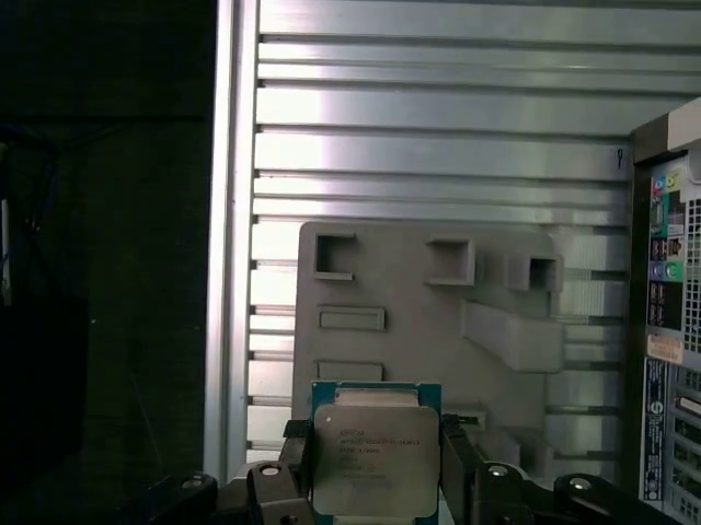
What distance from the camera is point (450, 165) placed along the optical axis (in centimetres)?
37.9

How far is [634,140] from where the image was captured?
1.178 ft

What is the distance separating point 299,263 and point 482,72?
231 millimetres

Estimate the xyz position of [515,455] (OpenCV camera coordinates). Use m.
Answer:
(0.130, 0.147, 0.336)

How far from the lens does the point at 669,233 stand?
0.34 m

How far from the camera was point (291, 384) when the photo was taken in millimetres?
380

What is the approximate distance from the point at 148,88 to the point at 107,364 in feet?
2.58

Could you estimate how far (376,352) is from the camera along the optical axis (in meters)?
0.37

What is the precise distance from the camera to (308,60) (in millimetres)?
381

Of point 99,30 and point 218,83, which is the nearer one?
point 218,83

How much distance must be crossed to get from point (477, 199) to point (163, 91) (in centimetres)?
112.0

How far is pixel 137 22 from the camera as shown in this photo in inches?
47.33

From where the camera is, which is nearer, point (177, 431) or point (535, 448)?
point (535, 448)

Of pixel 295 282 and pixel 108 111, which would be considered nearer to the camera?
pixel 295 282

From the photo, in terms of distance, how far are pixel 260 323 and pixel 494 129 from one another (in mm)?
266

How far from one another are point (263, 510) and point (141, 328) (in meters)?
1.27

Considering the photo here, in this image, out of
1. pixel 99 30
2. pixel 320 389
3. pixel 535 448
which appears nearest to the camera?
pixel 320 389

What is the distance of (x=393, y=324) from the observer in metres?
0.37

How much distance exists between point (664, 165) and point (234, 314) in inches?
14.79

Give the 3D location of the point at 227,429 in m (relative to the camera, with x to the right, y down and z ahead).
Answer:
(-0.108, 0.145, 0.386)

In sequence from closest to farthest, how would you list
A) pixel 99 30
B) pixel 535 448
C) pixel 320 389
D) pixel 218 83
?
1. pixel 320 389
2. pixel 535 448
3. pixel 218 83
4. pixel 99 30

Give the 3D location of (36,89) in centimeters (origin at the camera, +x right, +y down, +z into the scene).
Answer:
(-87.6, -50.1, 120.8)

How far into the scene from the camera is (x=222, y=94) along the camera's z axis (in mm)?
379
